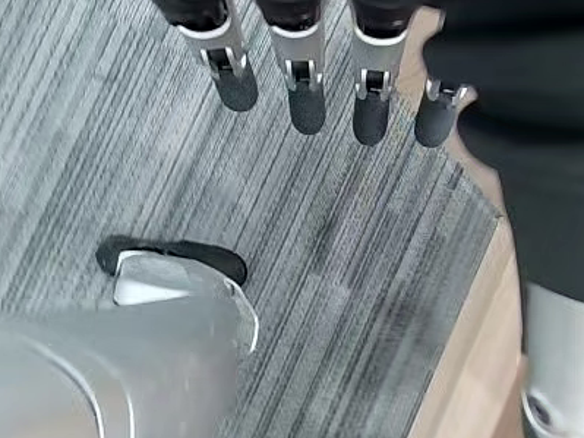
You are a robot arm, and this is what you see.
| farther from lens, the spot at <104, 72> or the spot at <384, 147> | The spot at <384, 147>. |
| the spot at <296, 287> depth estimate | 26.5 inches. |
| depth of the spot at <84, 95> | 23.4 inches. |
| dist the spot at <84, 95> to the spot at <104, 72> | 1.5 inches. |
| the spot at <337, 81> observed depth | 26.5 inches. |
